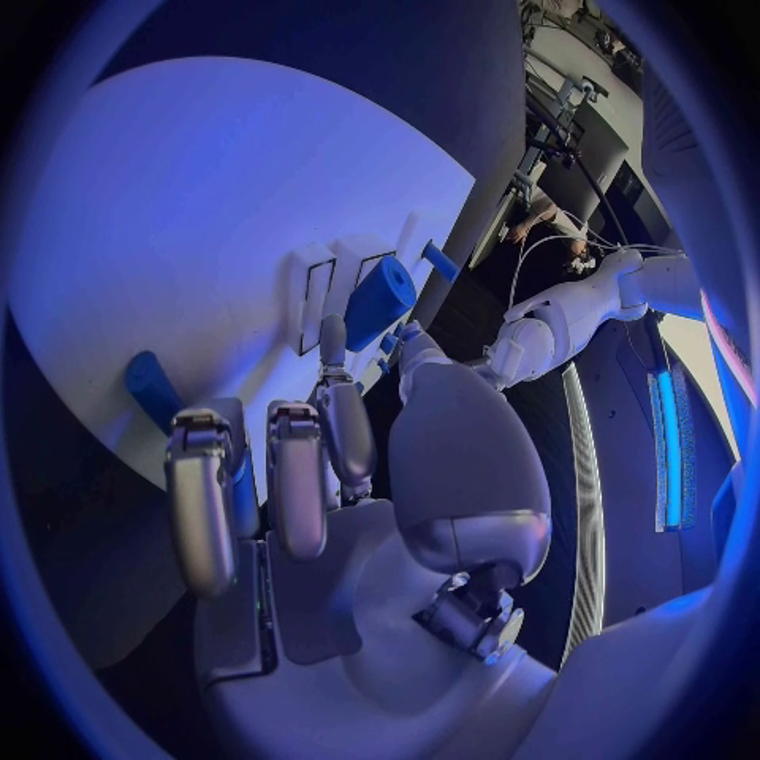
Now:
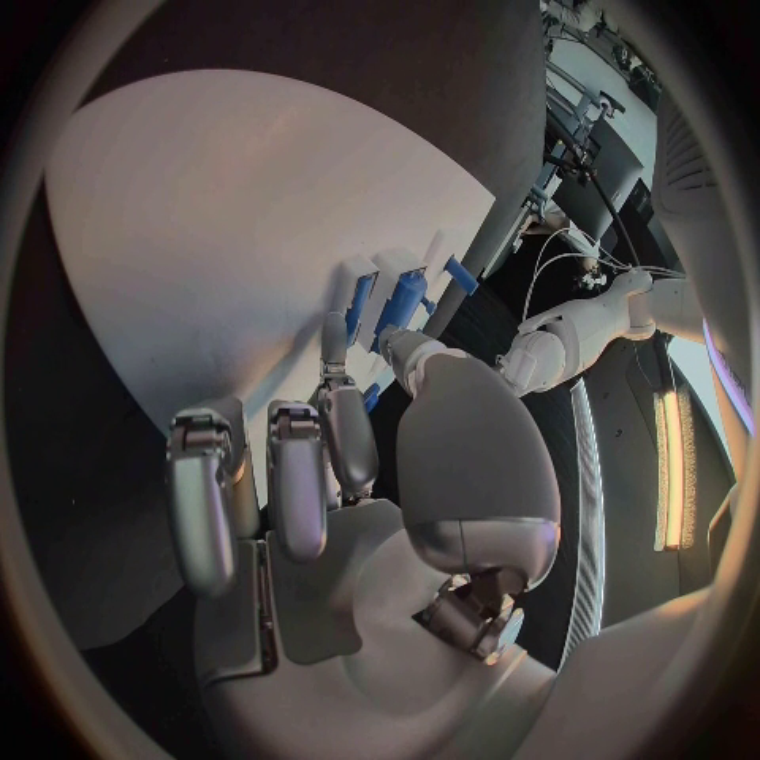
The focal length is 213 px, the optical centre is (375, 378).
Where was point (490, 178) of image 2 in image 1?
[468, 157]
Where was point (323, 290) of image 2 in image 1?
[274, 286]
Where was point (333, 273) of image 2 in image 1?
[283, 263]
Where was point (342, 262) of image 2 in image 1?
[294, 251]
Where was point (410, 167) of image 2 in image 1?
[366, 139]
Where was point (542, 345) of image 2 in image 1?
[529, 333]
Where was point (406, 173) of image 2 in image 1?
[361, 146]
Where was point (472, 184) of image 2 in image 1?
[447, 162]
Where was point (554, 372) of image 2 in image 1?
[543, 360]
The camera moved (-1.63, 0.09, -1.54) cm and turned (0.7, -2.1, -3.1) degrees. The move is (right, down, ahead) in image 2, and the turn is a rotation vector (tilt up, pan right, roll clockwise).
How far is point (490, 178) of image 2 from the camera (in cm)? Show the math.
Match in image 1: (468, 157)
Lens distortion: too large to triangulate
Estimated depth ≈ 19.6 cm
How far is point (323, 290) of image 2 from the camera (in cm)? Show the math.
Match in image 1: (274, 286)
Lens distortion: too large to triangulate
Estimated depth ≈ 11.5 cm
